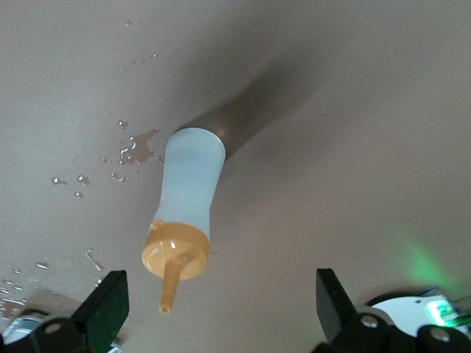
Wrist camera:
**tool tip to the sauce at pixel (189,197), in tool frame
[centimeters] A rough figure will do.**
4 cm to the left; 1 cm up; 12 cm forward

